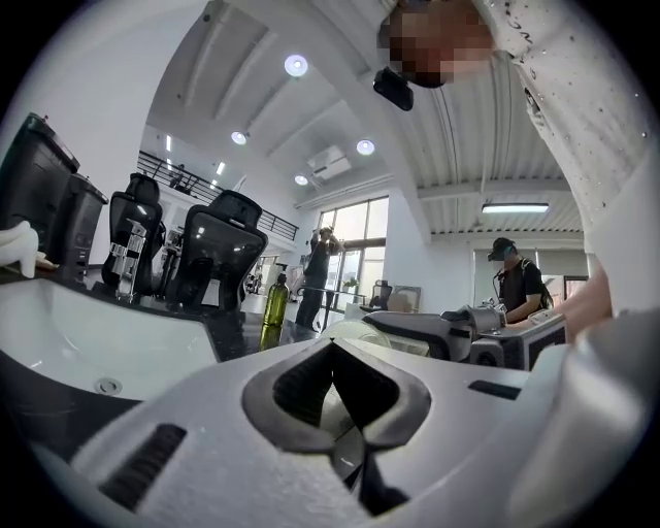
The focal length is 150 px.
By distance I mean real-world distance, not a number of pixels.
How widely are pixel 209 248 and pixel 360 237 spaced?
4.980m

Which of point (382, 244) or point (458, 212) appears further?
point (382, 244)

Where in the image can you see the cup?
[357, 331]

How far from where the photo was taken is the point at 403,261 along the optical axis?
4251 millimetres

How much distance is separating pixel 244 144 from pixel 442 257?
749.0 cm

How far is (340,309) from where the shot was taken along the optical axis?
16.645ft

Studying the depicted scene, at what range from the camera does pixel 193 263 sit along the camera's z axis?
0.726 m

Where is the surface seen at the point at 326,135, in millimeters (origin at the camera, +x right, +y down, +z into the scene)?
(-132, -3918, 4012)

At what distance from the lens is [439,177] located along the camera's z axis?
2036 mm

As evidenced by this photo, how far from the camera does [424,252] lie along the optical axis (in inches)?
156.36

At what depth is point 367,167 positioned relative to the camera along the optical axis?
4941 millimetres

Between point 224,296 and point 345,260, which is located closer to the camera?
point 224,296

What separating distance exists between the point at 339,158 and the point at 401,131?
3677 mm

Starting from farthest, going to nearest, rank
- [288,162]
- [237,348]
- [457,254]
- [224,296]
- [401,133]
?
[288,162] > [457,254] > [401,133] > [224,296] > [237,348]

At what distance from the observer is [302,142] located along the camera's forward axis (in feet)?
14.394

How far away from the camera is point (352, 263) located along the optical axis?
532.4 centimetres

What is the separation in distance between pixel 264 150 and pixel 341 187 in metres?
3.252

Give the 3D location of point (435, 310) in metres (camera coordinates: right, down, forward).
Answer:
(2.691, 1.241, 3.462)
